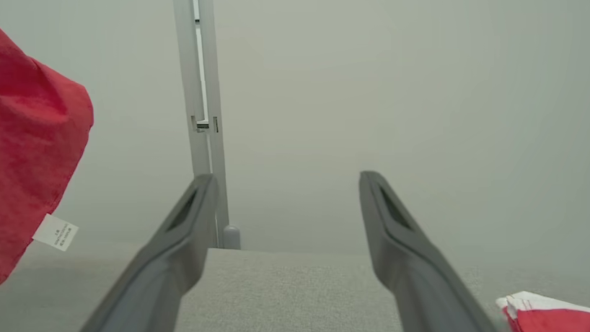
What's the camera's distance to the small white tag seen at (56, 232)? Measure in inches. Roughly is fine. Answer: 13 inches
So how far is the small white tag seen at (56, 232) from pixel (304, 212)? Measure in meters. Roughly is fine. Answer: 0.55 meters
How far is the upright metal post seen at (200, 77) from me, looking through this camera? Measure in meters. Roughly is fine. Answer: 0.75 meters
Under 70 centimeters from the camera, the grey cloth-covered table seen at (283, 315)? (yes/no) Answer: yes
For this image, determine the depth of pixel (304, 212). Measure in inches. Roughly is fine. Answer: 32 inches
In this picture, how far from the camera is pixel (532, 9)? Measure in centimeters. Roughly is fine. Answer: 66 centimeters
